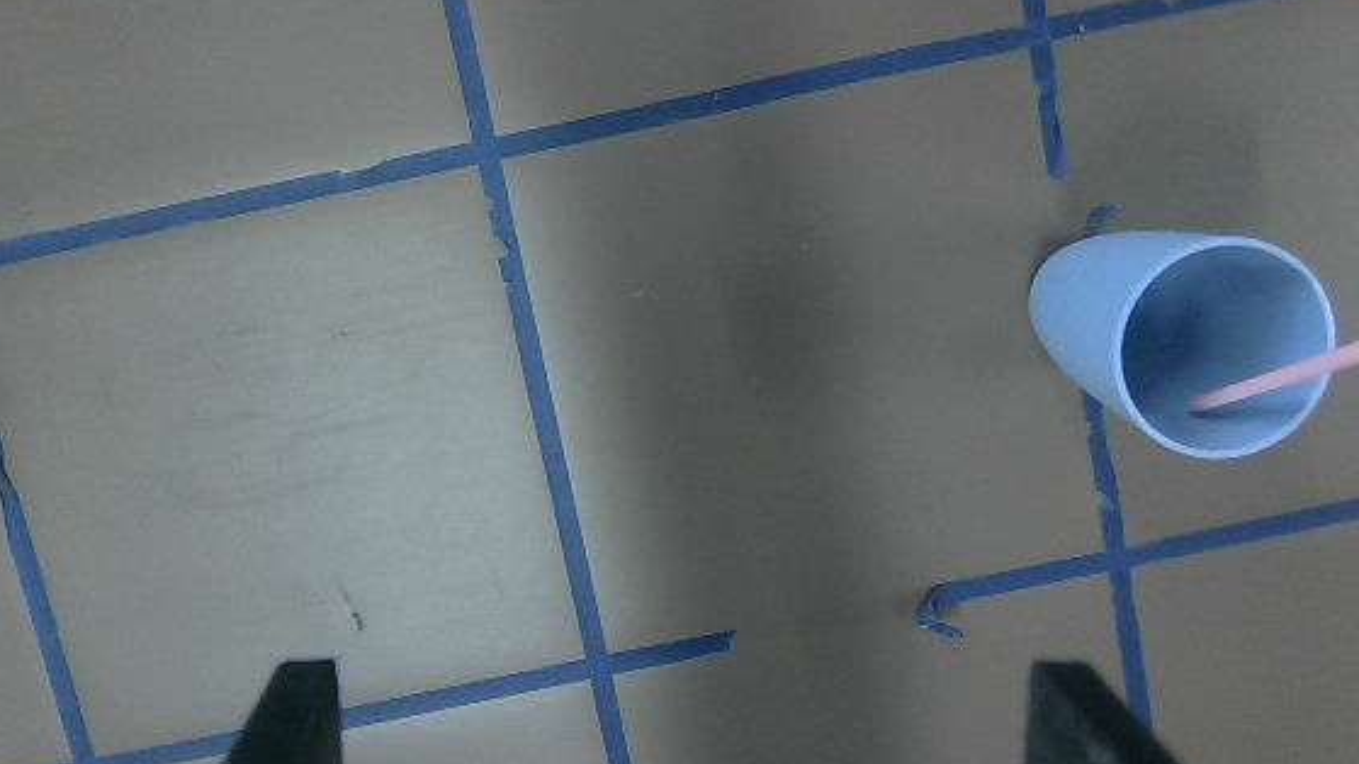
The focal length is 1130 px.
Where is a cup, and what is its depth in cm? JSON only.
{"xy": [1175, 351], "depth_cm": 47.4}
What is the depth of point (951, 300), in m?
0.495
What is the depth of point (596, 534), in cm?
50.6
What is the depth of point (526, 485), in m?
0.503
